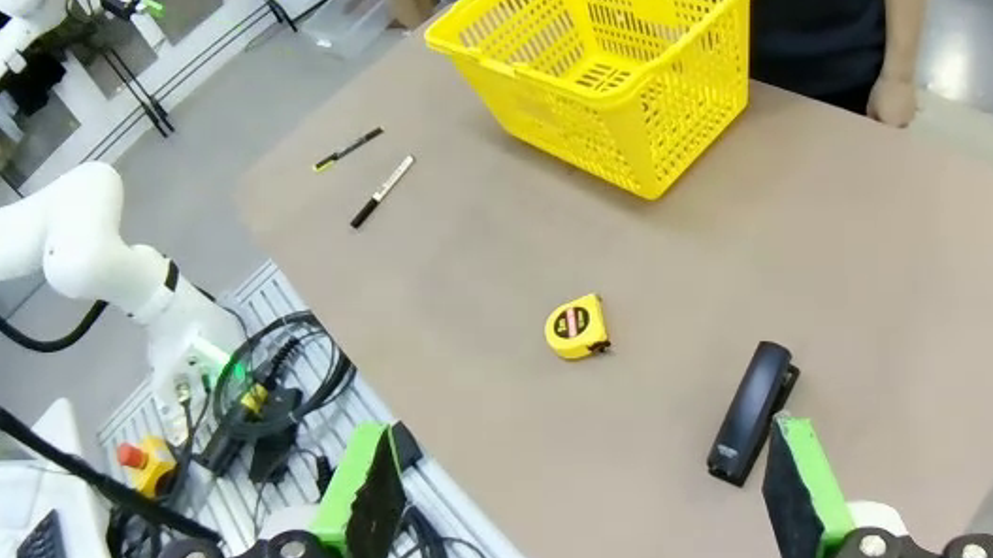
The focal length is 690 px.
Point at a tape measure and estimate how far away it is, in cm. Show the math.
Position in the image: (575, 332)
Opposite edges: (547, 339), (604, 320)
Apparent size = sqrt((604 - 547)^2 + (339 - 320)^2) = 60 px
Actual size ≈ 5.9 cm
Distance from the camera = focal length * actual size / apparent size = 690 * 5.9 / 60 = 67.9 cm
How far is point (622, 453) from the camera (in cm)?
58.3
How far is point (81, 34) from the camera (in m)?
3.278
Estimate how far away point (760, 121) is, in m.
0.796
